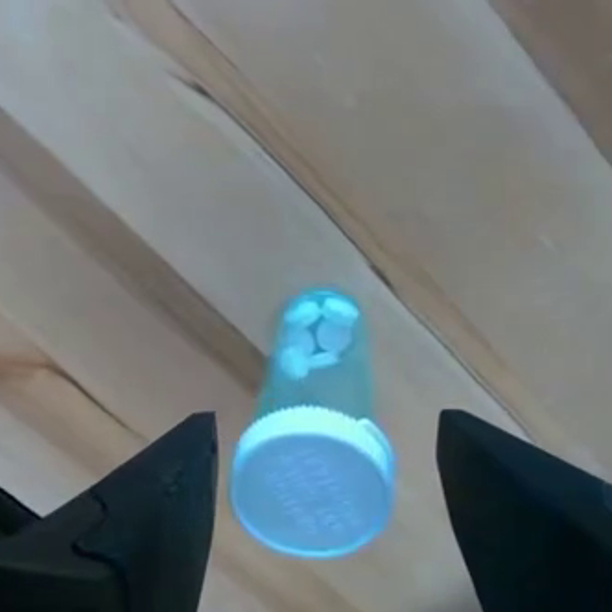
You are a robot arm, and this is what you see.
Distance from the fingertips to the pale green bottle located at (316, 434): 0.02 m.
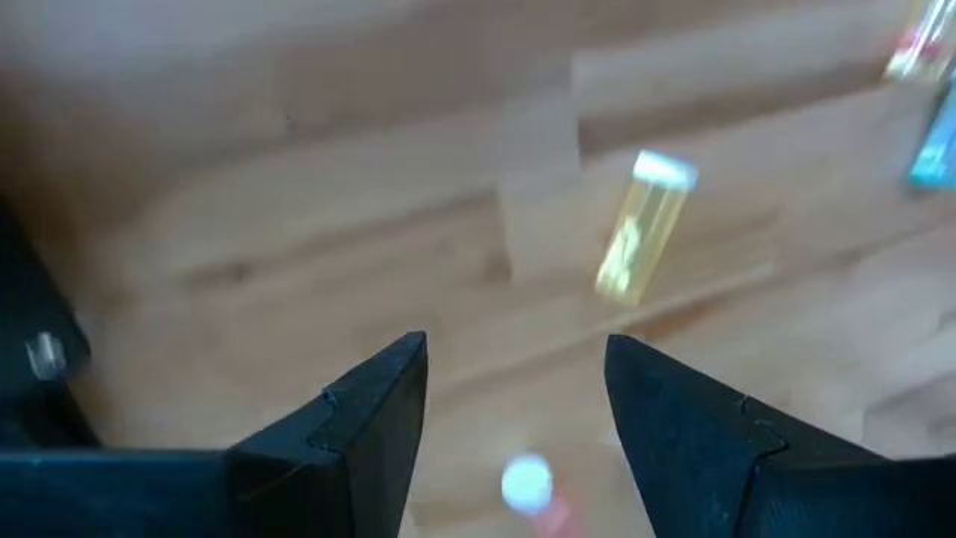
Distance from the fingertips to the yellow bottle located at (644, 224): 0.16 m.
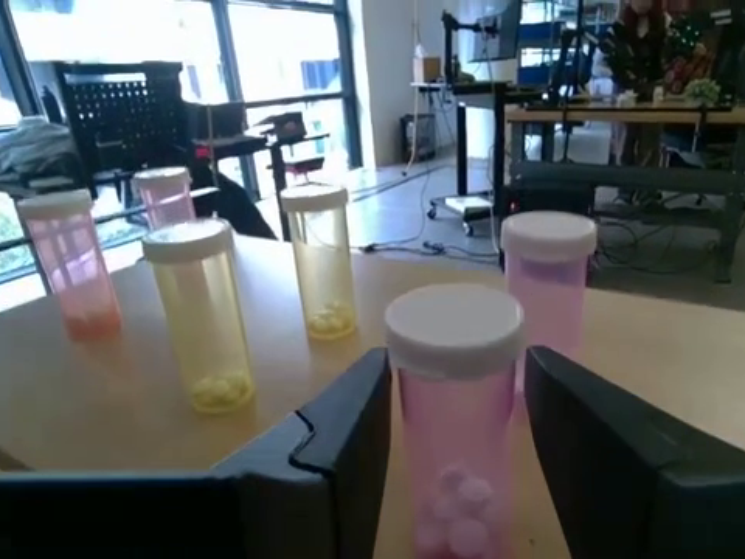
Distance from the fingertips to the standing pink bottle located at (452, 427): 0.02 m.
